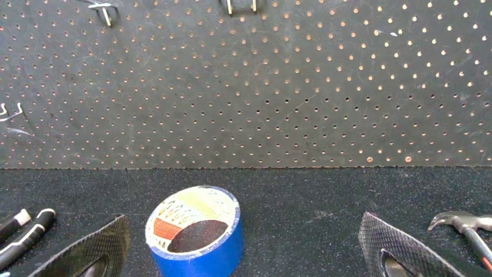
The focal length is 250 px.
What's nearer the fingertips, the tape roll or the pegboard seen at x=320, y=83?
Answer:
the tape roll
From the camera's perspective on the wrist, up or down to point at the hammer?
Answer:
down
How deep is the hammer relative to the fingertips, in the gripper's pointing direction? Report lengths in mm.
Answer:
112 mm
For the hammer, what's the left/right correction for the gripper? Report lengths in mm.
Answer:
right: 219 mm
